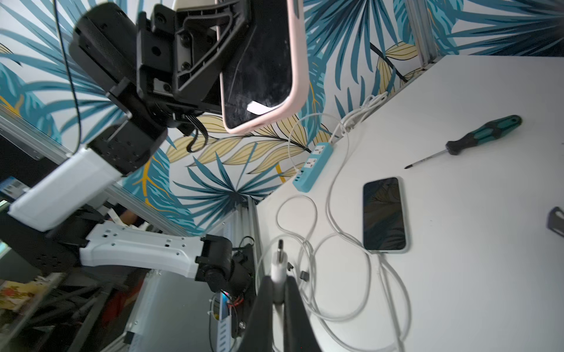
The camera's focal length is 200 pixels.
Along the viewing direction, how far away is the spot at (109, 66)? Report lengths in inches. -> 7.6
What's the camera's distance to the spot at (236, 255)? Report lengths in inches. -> 22.0
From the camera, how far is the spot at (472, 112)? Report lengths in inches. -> 15.9
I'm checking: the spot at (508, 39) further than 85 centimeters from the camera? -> no
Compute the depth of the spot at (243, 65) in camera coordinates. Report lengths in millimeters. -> 148
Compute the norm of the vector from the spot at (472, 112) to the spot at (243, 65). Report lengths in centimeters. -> 49.6
